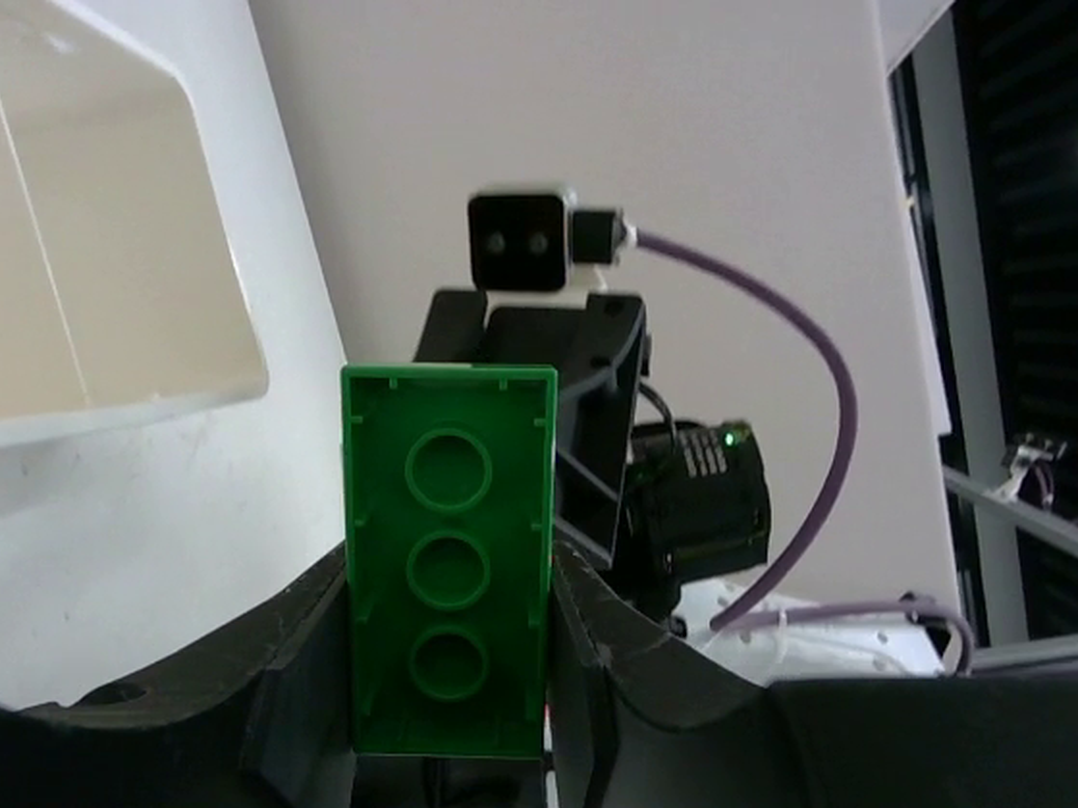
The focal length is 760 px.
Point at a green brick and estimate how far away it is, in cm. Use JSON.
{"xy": [448, 444], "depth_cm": 11.6}
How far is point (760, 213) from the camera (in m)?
0.703
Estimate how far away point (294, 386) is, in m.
0.594
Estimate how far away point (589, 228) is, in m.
0.306
